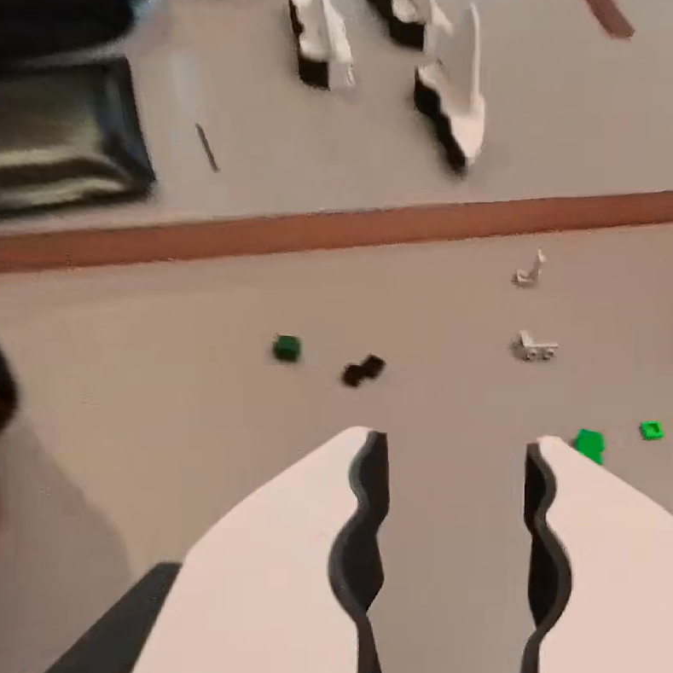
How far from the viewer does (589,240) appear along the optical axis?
14.34 inches

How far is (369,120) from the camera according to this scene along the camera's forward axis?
0.407m

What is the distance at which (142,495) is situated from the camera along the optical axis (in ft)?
0.895

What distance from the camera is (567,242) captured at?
363 mm

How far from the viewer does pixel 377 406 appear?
0.971 ft

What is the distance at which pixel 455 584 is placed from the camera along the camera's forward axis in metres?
0.237

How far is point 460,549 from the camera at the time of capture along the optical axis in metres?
0.246
